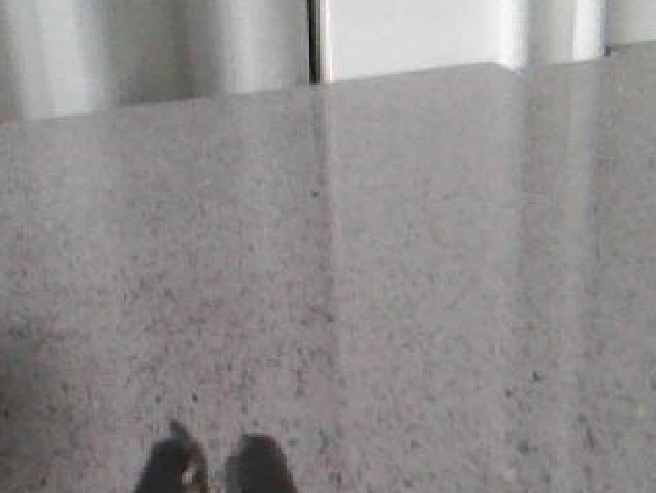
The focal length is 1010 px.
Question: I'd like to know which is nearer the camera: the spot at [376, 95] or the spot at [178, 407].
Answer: I'd say the spot at [178, 407].

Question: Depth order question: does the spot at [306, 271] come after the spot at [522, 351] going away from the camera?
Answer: yes

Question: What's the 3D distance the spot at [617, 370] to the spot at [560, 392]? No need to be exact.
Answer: They're about 22 millimetres apart.

